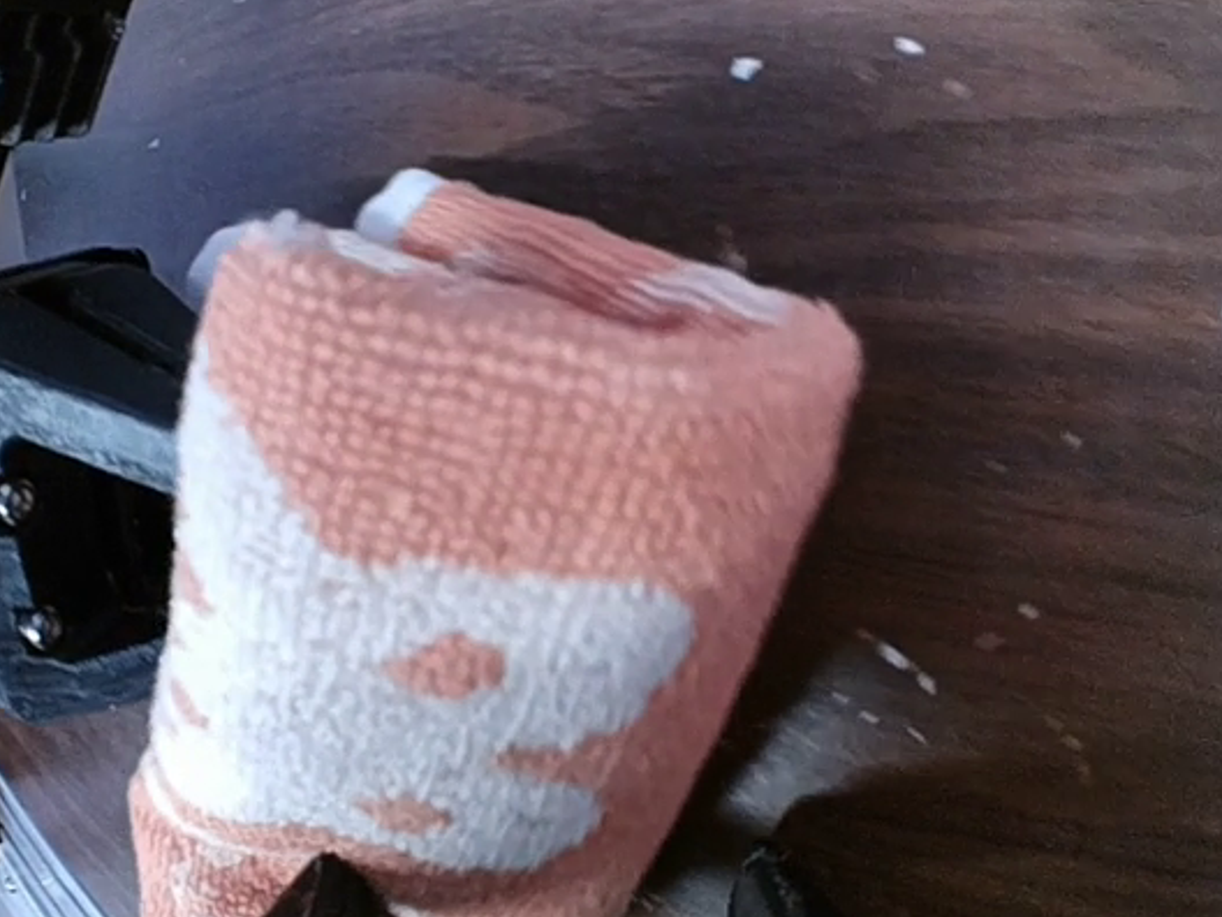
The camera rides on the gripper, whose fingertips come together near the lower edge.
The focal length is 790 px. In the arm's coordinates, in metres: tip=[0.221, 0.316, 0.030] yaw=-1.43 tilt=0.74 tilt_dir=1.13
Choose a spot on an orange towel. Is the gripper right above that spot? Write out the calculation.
Orange towel: at (510, 455)
Going straight down, the gripper lands at: (547, 883)
Error right in the image ≈ 0.014 m (measured in the arm's xy plane; from this camera angle, the point appears left of the landing spot)
Error up in the image ≈ 0.056 m
Image right, in the arm's axes = (cos(yaw), sin(yaw)) = (cos(-1.43), sin(-1.43)) = (0.140, -0.990)
Image up, in the arm's axes = (-sin(yaw), cos(yaw)) = (0.990, 0.140)
Move = error right × image right + error up × image up = 0.014 × (0.140, -0.990) + 0.056 × (0.990, 0.140) = (0.057, -0.006) m
Goal = tip + move = (0.221, 0.316) + (0.057, -0.006) = (0.278, 0.310) m
Distance to move = √(0.057² + (-0.006)²) = 0.057 m
Lined up (within 0.02 m)? 0.057 ≥ 0.02, so no
